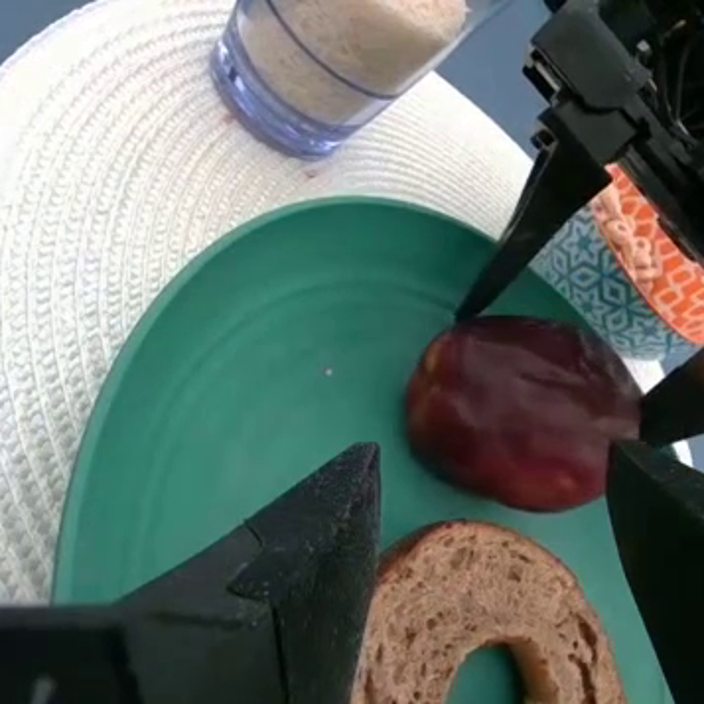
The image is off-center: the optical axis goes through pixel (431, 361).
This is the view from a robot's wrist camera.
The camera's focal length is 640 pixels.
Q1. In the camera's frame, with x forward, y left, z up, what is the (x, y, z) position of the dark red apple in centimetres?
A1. (20.5, -2.8, -1.6)

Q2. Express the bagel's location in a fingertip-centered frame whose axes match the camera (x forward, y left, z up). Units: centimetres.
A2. (7.8, -0.4, -5.6)

